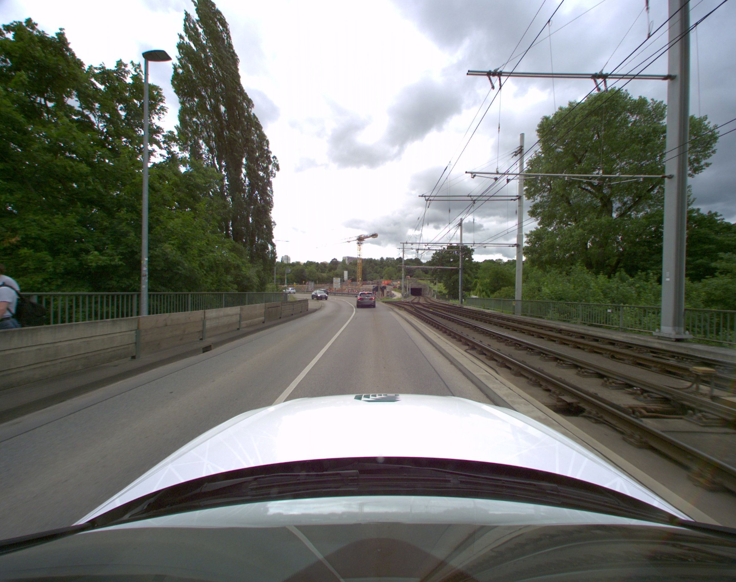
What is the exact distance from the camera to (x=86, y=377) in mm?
4357

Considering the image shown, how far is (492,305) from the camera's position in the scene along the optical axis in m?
23.5

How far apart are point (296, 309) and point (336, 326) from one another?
551cm

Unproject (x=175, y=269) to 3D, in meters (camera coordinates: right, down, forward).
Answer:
(-7.20, -0.72, 10.02)

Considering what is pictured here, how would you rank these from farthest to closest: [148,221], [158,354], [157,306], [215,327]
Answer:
[157,306]
[148,221]
[215,327]
[158,354]

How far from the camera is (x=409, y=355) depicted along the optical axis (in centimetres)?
658

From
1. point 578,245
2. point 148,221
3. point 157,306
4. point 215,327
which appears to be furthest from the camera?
point 578,245

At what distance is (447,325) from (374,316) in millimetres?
6336

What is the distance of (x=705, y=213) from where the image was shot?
28.1m

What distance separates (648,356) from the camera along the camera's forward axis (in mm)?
6960

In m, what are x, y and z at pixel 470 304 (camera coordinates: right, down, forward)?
(10.99, 1.65, 31.27)

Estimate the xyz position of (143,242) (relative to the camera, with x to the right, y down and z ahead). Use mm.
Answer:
(-7576, -1517, 9079)

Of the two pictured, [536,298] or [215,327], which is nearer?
[215,327]

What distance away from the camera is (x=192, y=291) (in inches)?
458

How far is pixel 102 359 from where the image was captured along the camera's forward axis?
188 inches

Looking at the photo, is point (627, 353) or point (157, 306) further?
point (157, 306)

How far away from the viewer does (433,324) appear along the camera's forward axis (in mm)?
12495

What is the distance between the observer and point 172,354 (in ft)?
19.7

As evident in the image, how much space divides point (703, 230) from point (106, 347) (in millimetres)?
42235

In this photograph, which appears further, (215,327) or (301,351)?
(215,327)

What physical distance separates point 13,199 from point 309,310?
47.2ft

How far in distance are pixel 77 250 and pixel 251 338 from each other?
5.53 metres

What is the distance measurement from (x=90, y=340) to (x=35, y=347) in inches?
27.5
